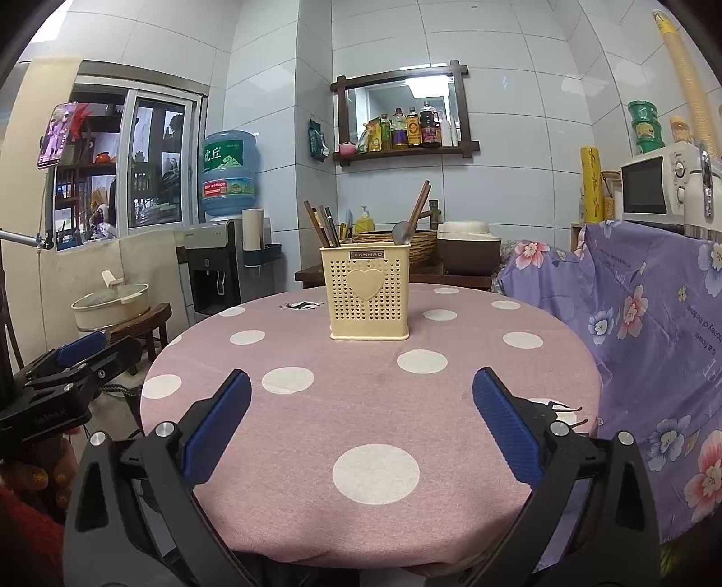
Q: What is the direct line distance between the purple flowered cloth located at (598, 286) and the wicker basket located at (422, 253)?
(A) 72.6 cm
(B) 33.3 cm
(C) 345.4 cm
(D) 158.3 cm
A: A
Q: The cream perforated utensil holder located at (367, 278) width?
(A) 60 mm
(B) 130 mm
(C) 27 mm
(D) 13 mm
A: B
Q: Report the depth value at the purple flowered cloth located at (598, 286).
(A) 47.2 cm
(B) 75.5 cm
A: B
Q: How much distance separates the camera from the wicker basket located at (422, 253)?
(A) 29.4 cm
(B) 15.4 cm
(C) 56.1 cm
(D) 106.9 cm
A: D
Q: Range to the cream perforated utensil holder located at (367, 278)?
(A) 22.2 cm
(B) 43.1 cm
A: B
